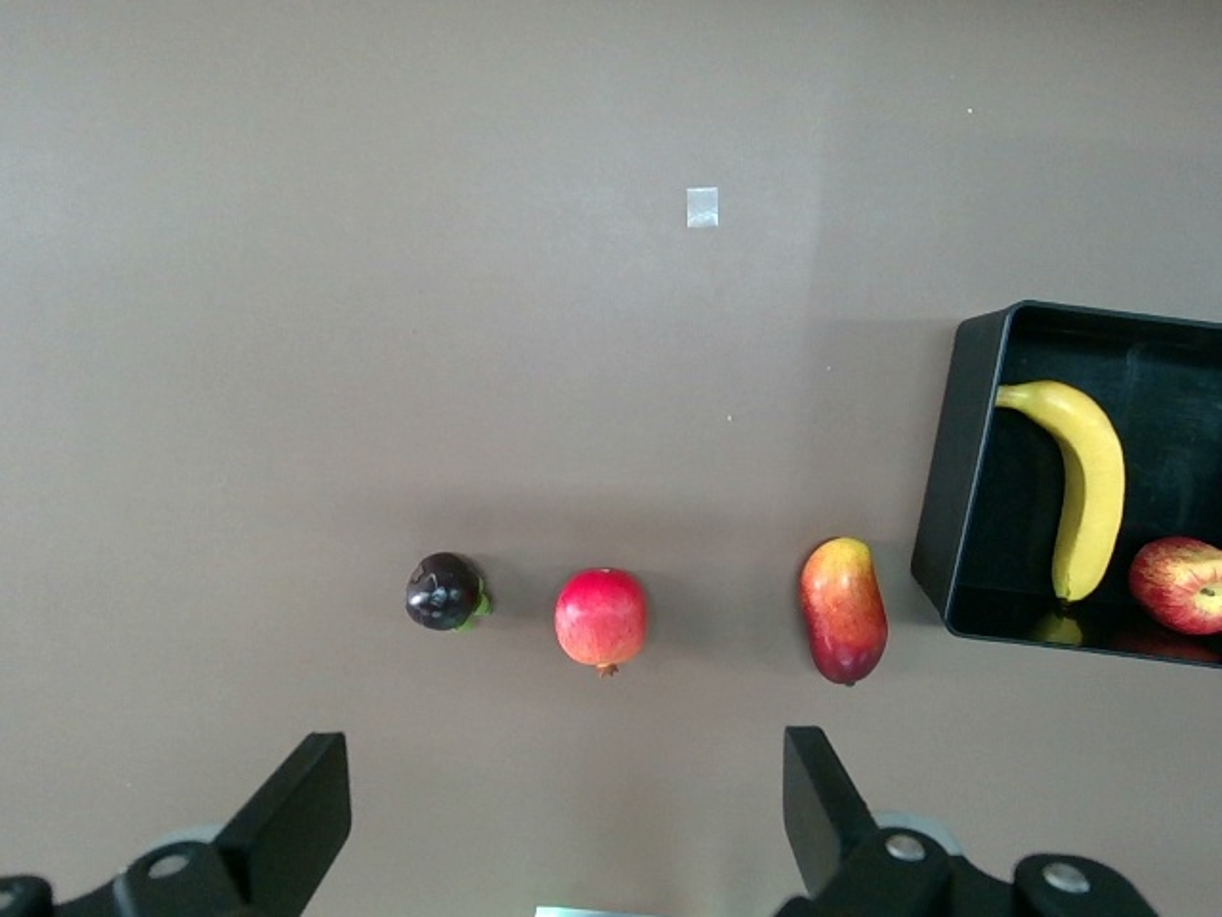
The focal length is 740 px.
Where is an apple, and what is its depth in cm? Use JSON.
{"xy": [1180, 585], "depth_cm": 56.6}
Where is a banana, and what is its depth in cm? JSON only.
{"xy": [1085, 486], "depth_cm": 58.0}
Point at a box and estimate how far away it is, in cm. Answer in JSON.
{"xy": [953, 478], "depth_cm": 55.8}
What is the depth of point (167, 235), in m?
0.596
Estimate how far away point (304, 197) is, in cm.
58.7
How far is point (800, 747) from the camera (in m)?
0.138
